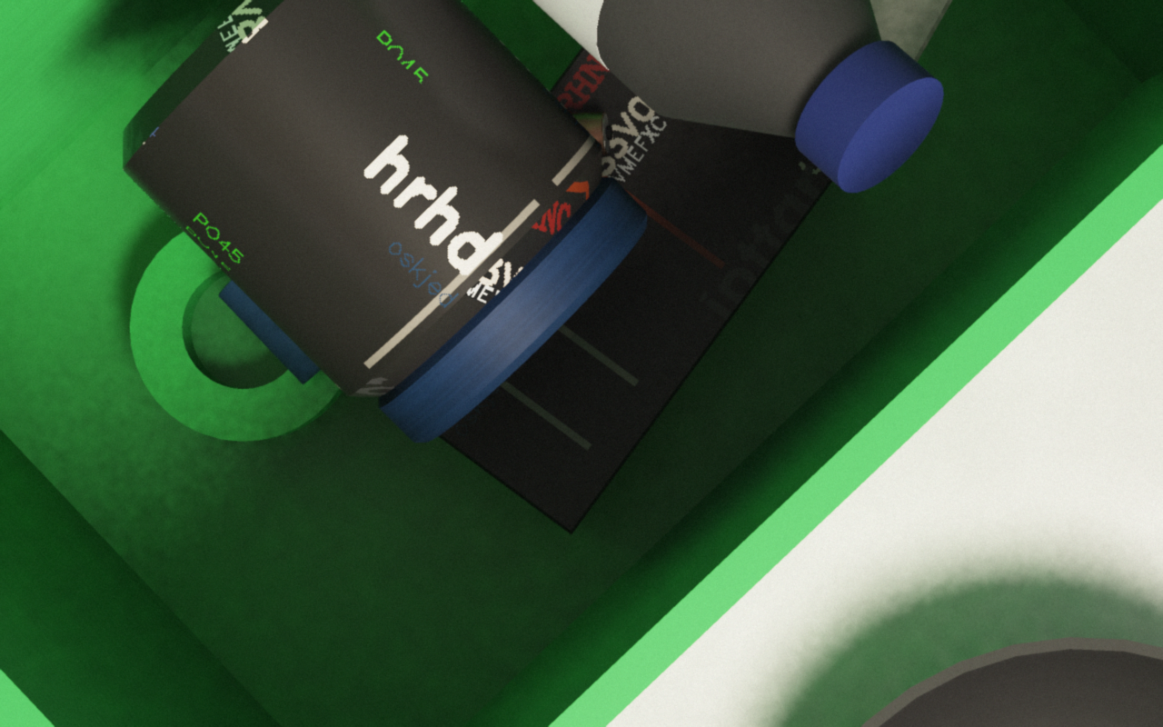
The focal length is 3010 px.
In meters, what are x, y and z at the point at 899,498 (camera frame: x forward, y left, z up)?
(0.805, -0.085, -0.036)

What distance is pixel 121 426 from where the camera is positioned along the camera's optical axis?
0.802 metres

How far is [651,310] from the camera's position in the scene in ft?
2.393

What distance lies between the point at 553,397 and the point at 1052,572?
0.160m

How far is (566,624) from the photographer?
0.802 meters

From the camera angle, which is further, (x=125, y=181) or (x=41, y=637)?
(x=125, y=181)

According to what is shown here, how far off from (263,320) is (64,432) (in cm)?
7.3

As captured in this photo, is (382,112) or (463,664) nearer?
(382,112)

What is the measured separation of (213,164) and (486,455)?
117 mm

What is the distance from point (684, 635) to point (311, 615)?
0.236m

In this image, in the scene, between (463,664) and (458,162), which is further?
(463,664)

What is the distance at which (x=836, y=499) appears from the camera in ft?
1.919

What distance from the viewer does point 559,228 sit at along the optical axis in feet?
2.164

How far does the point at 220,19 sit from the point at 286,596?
6.10 inches

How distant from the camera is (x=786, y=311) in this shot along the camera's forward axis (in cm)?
80.2

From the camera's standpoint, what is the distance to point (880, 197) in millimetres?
803

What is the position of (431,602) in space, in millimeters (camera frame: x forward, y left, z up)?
(802, 40, -64)

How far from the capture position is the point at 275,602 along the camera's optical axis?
80.2 cm

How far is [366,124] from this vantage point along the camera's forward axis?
644mm

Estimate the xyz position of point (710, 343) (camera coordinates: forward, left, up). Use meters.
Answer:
(0.729, -0.031, 0.005)

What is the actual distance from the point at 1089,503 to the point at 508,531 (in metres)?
0.156
